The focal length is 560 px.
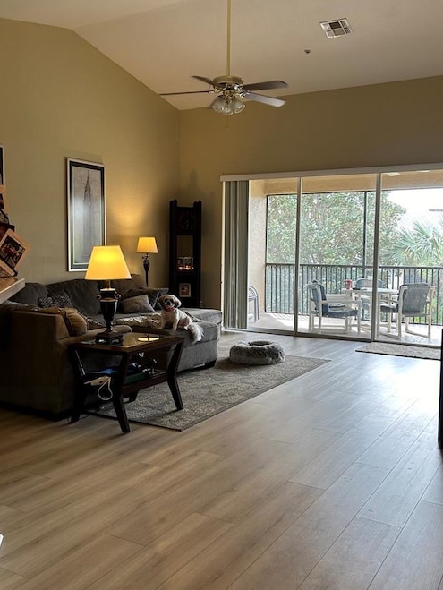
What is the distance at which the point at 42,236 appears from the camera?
6.53m

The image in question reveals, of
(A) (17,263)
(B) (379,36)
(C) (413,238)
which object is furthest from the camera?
(C) (413,238)

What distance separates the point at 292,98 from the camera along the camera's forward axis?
25.8 feet

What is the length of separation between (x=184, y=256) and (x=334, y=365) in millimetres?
3514

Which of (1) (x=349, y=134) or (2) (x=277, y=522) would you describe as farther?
(1) (x=349, y=134)

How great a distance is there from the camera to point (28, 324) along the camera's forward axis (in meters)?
4.15

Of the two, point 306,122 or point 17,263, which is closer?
point 17,263

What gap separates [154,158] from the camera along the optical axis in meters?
8.34

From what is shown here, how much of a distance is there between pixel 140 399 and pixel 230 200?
4572mm

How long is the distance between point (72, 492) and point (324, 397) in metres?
2.50

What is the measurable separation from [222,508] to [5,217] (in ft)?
5.41

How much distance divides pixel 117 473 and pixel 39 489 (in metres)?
0.42

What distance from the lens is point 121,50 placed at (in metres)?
7.19

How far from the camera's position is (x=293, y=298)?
27.2ft

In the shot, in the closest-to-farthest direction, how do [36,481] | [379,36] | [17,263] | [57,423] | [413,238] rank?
[17,263]
[36,481]
[57,423]
[379,36]
[413,238]

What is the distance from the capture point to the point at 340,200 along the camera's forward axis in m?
7.80

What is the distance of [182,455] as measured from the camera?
11.1 ft

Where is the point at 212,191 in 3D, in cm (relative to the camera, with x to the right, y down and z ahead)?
(-14, -159, 866)

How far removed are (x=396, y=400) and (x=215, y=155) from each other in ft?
17.0

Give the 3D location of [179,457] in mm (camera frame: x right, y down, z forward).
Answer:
(-249, 964, 3351)

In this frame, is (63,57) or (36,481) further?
(63,57)

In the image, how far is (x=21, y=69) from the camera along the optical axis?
20.4 feet

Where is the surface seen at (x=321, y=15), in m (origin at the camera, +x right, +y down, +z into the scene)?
(1.04, -2.89, 5.84)
